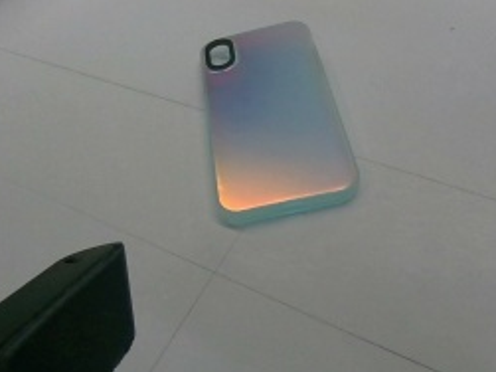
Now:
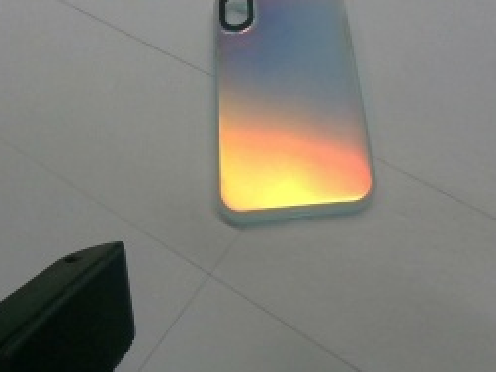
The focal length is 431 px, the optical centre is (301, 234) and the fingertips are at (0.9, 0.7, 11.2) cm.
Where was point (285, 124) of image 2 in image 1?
[270, 136]
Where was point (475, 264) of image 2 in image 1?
[461, 233]
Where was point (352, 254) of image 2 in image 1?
[345, 238]
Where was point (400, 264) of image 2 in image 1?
[391, 241]
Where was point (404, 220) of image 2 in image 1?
[389, 204]
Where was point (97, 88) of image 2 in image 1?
[100, 131]
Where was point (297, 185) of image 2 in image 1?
[286, 183]
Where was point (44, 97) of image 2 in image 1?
[52, 144]
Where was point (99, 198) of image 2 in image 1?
[106, 220]
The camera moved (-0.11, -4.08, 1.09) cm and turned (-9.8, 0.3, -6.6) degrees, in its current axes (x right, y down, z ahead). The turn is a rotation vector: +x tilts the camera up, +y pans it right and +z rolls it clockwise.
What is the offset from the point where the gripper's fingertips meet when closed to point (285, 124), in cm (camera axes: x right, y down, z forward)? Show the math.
Match in image 1: (270, 136)
Lens distortion: small
With the camera's turn undone = (270, 136) rotated by (9.8, -0.3, 6.6) degrees = (282, 51)
Shift in y = 51 - 124 = -73 px
Pixels from centre = 51 - 234 = -183 px
Depth = (focal length * move down - pixels from centre * move ahead) / shift = (431 * (-4.08) - (-183) * 1.09) / (-73) = (-1758.48 - (-199.47)) / (-73) = -1559.01 / (-73) = 21.4 cm
Right of the camera = (x - centre x) * depth / focal length = (285 - 301) * 21.4 / 431 = -0.8 cm
Down from the camera = (y - centre y) * depth / focal length = (124 - 234) * 21.4 / 431 = -5.5 cm
From the fingertips = (right, down, depth) - fingertips = (-0.8, -5.5, 21.4) - (0.9, 0.7, 11.2) = (-1.7, -6.2, 10.2) cm
Between the fingers? no
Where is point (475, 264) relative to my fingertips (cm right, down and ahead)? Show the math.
Match in image 1: (461, 233)
Lens distortion: small
With the camera's turn undone = (461, 233) rotated by (9.8, -0.3, 6.6) degrees = (464, 177)
Shift in y = 177 - 264 = -87 px
Pixels from centre = 177 - 234 = -57 px
Depth = (focal length * move down - pixels from centre * move ahead) / shift = (431 * (-4.08) - (-57) * 1.09) / (-87) = (-1758.48 - (-62.13)) / (-87) = -1696.35 / (-87) = 19.5 cm
Right of the camera = (x - centre x) * depth / focal length = (475 - 301) * 19.5 / 431 = 7.9 cm
Down from the camera = (y - centre y) * depth / focal length = (264 - 234) * 19.5 / 431 = 1.4 cm
From the fingertips = (right, down, depth) - fingertips = (7.9, 1.4, 19.5) - (0.9, 0.7, 11.2) = (7.0, 0.7, 8.3) cm
Between the fingers? no
